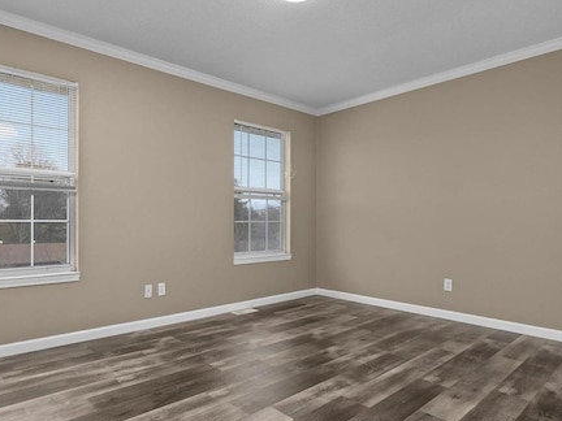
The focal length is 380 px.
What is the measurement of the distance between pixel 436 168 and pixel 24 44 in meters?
4.13

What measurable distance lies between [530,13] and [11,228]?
171 inches

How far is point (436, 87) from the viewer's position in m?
4.49

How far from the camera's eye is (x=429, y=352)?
3192 millimetres

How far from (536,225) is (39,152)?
4398mm

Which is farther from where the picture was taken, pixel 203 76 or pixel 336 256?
pixel 336 256

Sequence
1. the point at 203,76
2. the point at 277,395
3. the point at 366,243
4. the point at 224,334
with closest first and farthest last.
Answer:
the point at 277,395
the point at 224,334
the point at 203,76
the point at 366,243

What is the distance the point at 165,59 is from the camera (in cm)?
371

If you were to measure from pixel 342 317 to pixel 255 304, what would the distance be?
3.42 feet

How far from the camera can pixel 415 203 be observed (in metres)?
4.62

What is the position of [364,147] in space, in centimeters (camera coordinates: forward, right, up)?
(508, 103, 79)

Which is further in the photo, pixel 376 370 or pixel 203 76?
pixel 203 76

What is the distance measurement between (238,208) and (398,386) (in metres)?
2.71

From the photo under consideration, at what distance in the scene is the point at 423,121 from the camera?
4.58 meters

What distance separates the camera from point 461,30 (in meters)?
3.45

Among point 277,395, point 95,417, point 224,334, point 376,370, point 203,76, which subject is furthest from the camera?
point 203,76

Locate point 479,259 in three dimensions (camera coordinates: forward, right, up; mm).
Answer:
(4131, 1960, -499)

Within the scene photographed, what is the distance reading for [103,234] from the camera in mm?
3286

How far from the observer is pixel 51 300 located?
2939 mm

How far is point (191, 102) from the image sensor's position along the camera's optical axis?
160 inches

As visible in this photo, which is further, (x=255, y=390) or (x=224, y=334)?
(x=224, y=334)

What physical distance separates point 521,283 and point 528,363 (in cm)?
101

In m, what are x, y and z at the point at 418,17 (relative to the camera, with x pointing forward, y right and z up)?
(3.19, 1.04, 1.49)
